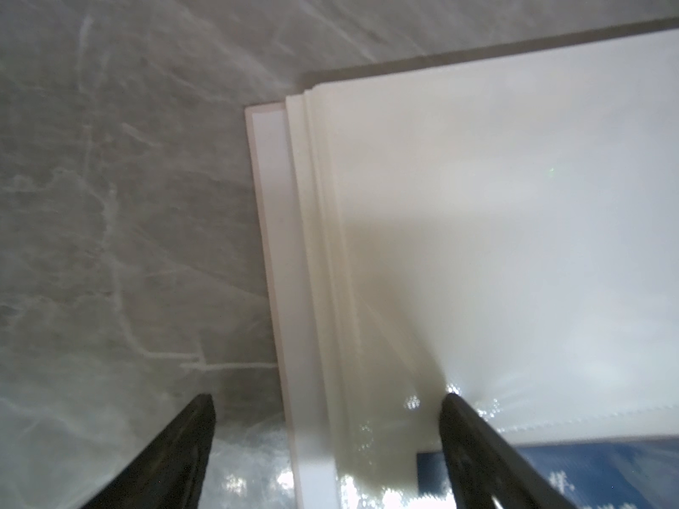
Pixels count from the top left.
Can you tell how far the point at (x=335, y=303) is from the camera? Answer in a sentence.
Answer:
The point at (x=335, y=303) has a depth from the camera of 4.0 in.
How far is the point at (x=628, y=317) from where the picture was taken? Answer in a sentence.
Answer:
The range from the camera to the point at (x=628, y=317) is 4.0 in.
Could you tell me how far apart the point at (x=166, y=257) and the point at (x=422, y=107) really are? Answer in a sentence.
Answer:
The 3D distance between the point at (x=166, y=257) and the point at (x=422, y=107) comes to 4.2 in.
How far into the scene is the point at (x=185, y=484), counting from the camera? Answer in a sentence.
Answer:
The point at (x=185, y=484) lies at roughly 3.1 in from the camera.
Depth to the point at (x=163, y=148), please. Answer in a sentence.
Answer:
The point at (x=163, y=148) lies at roughly 4.0 in from the camera.
